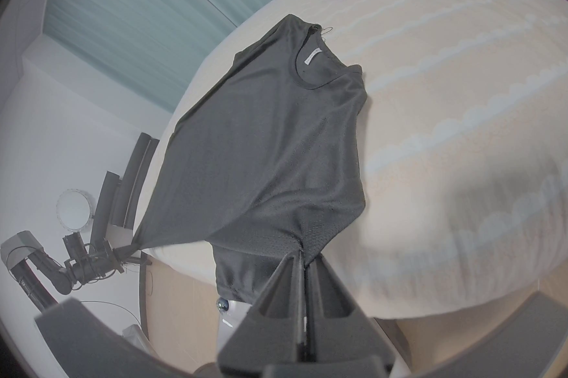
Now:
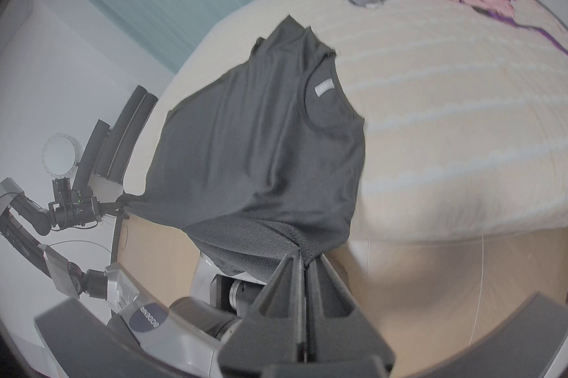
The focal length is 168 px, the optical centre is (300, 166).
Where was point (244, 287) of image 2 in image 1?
hidden
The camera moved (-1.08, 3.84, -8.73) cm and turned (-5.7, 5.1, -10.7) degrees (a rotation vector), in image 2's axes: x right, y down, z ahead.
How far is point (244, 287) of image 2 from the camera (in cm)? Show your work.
In image 1: hidden, so can't triangulate
Depth ≈ 41.5 cm
